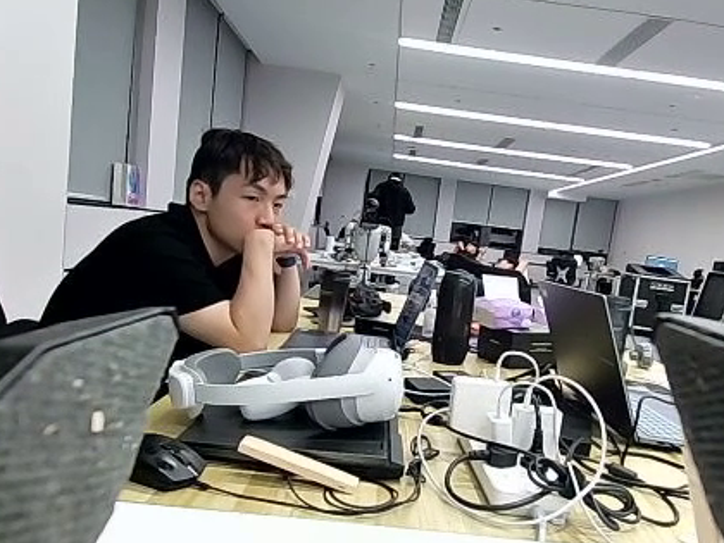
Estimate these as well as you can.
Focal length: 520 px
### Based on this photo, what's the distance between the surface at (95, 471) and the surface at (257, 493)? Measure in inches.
The distance is about 20.1in.

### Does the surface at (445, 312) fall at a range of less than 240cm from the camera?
Yes

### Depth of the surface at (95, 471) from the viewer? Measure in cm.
The surface at (95, 471) sits about 6.8cm away.

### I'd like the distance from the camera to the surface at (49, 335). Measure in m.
About 0.066m.

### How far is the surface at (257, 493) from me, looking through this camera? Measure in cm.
53.1cm from the camera.

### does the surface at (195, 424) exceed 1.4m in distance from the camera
No

